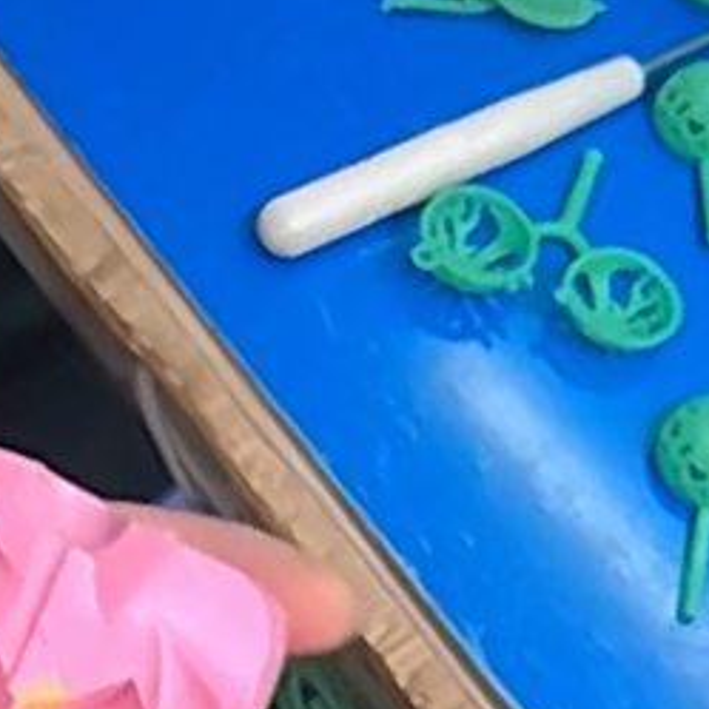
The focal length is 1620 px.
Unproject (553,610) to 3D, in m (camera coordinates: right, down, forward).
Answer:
(0.033, 0.042, 0.267)

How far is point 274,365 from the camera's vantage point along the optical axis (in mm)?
283

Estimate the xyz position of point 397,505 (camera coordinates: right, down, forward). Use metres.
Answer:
(0.007, 0.026, 0.273)

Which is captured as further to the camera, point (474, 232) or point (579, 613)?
point (474, 232)

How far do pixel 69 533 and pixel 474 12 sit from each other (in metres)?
0.190

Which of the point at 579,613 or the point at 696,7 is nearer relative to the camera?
the point at 579,613

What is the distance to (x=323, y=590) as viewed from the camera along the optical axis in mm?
197

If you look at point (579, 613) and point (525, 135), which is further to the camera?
point (525, 135)

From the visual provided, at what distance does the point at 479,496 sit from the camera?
10.85 inches

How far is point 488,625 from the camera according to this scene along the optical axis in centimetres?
26.4

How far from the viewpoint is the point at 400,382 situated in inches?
11.21

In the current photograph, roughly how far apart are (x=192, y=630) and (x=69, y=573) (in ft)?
0.045

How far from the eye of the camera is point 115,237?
0.968 feet

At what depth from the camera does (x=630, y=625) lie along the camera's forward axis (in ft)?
0.876

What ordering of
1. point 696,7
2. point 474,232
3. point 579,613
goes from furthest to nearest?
point 696,7
point 474,232
point 579,613

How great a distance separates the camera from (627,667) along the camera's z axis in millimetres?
264

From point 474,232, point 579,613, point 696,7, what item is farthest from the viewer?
point 696,7

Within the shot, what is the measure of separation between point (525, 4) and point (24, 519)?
0.632 feet

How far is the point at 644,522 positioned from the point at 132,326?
0.096 metres

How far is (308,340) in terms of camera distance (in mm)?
287

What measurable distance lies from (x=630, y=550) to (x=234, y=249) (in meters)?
0.087

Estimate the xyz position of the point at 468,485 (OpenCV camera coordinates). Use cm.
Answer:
(1.9, 2.2, 27.6)

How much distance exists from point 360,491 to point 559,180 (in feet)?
0.246
